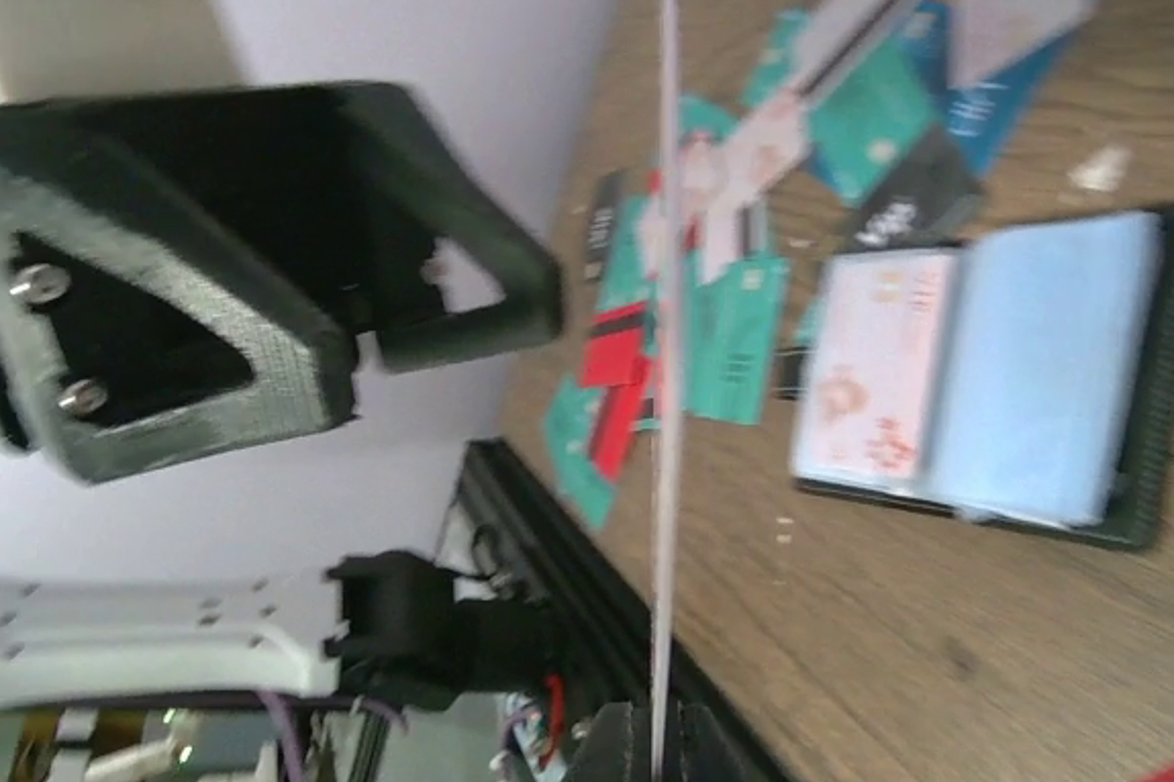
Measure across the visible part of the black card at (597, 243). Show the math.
True size ≈ 8.5 cm
Opposite edges: (590, 283), (612, 172)
Size in the image = √((612 - 590)² + (283 - 172)²) = 113 px
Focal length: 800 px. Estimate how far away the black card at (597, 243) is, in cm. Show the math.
Depth = focal length × true size / size in the image = 800 × 8.5 / 113 = 60.2 cm
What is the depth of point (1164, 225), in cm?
23.5
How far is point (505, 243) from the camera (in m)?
0.15
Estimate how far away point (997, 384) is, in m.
0.27
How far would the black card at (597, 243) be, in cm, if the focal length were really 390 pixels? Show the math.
Depth = focal length × true size / size in the image = 390 × 8.5 / 113 = 29.3 cm
